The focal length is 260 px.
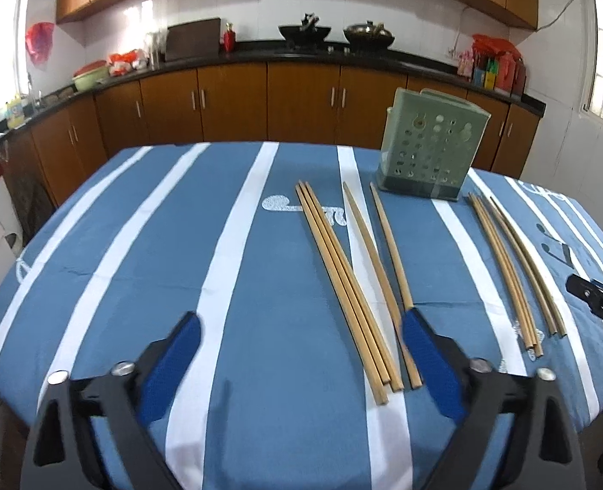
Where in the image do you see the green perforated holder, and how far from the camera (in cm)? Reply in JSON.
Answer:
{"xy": [429, 150], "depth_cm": 29.8}

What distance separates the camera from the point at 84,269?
21.5 centimetres

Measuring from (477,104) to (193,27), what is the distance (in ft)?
6.441

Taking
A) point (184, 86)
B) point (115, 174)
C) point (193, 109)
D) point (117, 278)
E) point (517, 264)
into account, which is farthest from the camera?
point (193, 109)

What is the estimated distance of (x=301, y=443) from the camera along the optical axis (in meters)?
0.129

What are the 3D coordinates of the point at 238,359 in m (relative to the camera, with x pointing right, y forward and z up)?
(-0.045, 0.171, -0.081)

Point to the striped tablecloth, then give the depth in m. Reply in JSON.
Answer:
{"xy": [235, 261], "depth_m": 0.241}

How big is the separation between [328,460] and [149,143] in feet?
5.726

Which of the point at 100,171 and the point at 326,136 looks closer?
the point at 100,171

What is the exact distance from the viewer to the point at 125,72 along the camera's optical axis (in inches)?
50.38

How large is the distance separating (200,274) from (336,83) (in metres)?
1.333

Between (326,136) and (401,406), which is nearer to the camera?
(401,406)

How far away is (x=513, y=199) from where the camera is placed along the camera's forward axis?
14.99 inches

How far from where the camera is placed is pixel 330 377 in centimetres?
16.4

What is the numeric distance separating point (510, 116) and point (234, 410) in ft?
6.701

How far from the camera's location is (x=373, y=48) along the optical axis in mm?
1229

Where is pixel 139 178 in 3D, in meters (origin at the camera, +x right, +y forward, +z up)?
(-0.260, 0.356, 0.106)

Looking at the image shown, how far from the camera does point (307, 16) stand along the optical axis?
41.65 inches

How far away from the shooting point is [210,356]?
0.170 m
